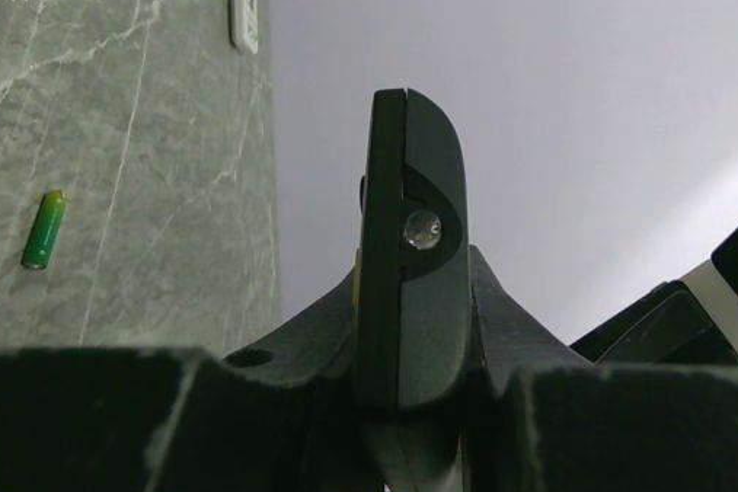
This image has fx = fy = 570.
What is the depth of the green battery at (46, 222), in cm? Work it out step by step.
Real size: about 4.5 cm
Edge pixels: (32, 268), (57, 189)
Apparent size = sqrt((57 - 32)^2 + (268 - 189)^2) = 83 px
Depth = focal length * real size / apparent size = 570 * 4.5 / 83 = 30.9 cm
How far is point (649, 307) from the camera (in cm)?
27.8
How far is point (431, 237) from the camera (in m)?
0.07
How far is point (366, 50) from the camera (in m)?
0.89
